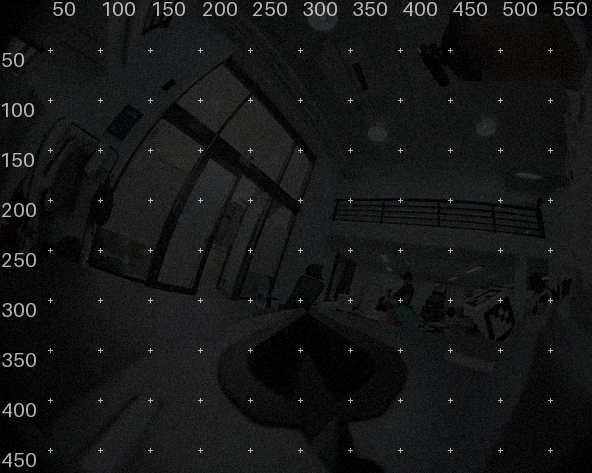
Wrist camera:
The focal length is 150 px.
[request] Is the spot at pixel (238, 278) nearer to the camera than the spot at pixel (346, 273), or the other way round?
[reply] spot at pixel (238, 278)
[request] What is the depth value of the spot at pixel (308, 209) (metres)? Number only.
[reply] 4.03
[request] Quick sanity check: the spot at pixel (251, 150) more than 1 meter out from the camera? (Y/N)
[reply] Y
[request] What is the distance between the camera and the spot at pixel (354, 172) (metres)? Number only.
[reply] 5.12
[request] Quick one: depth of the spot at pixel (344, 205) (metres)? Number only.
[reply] 4.90
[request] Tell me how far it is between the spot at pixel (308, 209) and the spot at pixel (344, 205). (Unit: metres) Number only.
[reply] 1.56
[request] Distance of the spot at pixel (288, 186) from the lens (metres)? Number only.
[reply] 3.88
